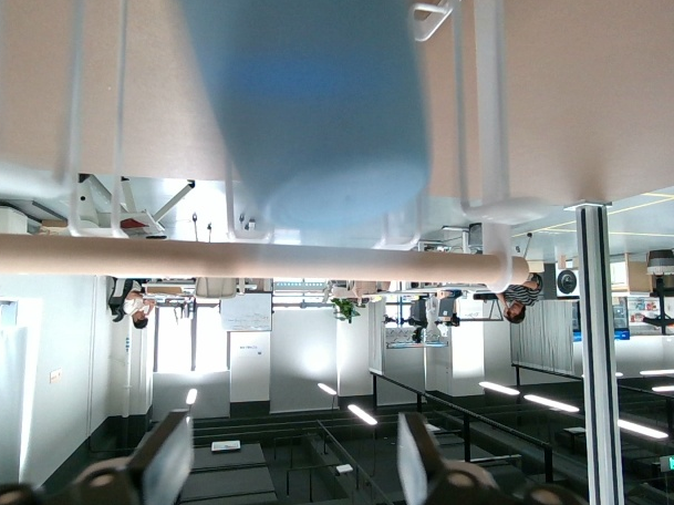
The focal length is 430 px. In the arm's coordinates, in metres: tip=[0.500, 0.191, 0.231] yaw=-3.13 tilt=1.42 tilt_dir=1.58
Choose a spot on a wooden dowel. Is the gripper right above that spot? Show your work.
Wooden dowel: pixel (231, 256)
Spot straight below the gripper: (296, 267)
Gap right in the picture ≈ -0.023 m
Gap up in the picture ≈ 0.012 m
Picture right, in the arm's axes = (cos(yaw), sin(yaw)) = (cos(-3.13), sin(-3.13)) = (-1.000, -0.012)
Picture up, in the arm's axes = (-sin(yaw), cos(yaw)) = (0.012, -1.000)
Move = gap right * picture right + gap up * picture up = -0.023 * (-1.000, -0.012) + 0.012 * (0.012, -1.000) = (0.023, -0.012) m
Target = tip + move = (0.500, 0.191) + (0.023, -0.012) = (0.523, 0.179) m
Length of the move = sqrt(0.023^2 + (-0.012)^2) = 0.026 m
Lined up (within 0.02 m)? 0.026 >= 0.02, so no
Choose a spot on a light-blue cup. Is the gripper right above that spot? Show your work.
Light-blue cup: pixel (309, 105)
Spot straight below the gripper: (296, 267)
Gap right in the picture ≈ 0.007 m
Gap up in the picture ≈ 0.059 m
Picture right, in the arm's axes = (cos(yaw), sin(yaw)) = (cos(-3.13), sin(-3.13)) = (-1.000, -0.012)
Picture up, in the arm's axes = (-sin(yaw), cos(yaw)) = (0.012, -1.000)
Move = gap right * picture right + gap up * picture up = 0.007 * (-1.000, -0.012) + 0.059 * (0.012, -1.000) = (-0.006, -0.059) m
Target = tip + move = (0.500, 0.191) + (-0.006, -0.059) = (0.494, 0.132) m
Length of the move = sqrt((-0.006)^2 + (-0.059)^2) = 0.059 m
Lined up (within 0.02 m)? 0.059 >= 0.02, so no
